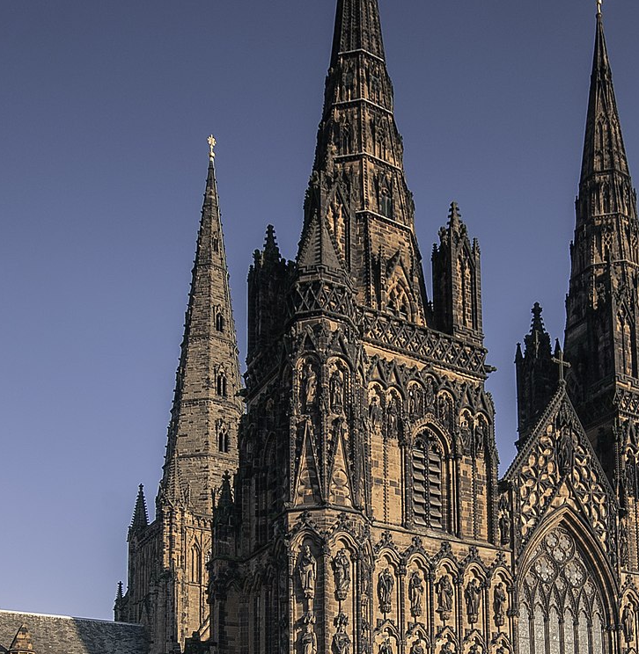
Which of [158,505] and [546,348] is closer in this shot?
[546,348]

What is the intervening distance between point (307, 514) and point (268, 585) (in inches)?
164

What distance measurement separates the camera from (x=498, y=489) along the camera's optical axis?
156 feet

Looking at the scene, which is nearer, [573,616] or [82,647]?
[573,616]

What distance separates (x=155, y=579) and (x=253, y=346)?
1377 inches

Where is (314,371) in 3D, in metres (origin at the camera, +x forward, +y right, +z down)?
(43.16, -0.17, 1.63)

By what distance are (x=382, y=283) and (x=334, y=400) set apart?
7319 millimetres

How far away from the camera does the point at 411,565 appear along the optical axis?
43.5 meters

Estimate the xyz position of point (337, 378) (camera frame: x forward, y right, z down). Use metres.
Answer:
(43.31, 0.67, 1.89)

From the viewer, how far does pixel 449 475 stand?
46608 mm

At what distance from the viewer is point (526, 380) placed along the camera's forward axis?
58.5m

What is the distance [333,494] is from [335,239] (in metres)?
11.3

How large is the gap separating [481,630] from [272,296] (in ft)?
52.1

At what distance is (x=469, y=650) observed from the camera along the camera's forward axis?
4395 centimetres

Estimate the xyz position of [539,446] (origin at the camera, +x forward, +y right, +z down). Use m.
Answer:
(49.85, 9.39, 5.11)

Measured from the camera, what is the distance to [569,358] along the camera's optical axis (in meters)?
58.9

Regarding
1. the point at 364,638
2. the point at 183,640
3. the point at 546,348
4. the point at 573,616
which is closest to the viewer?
the point at 364,638

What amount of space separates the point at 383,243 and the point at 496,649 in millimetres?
17238

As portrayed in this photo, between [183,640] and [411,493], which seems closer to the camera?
[411,493]

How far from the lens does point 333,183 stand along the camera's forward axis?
49092mm

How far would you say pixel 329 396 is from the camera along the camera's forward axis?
42785 mm

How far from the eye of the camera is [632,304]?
188 ft

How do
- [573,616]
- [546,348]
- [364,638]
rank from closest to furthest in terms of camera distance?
1. [364,638]
2. [573,616]
3. [546,348]
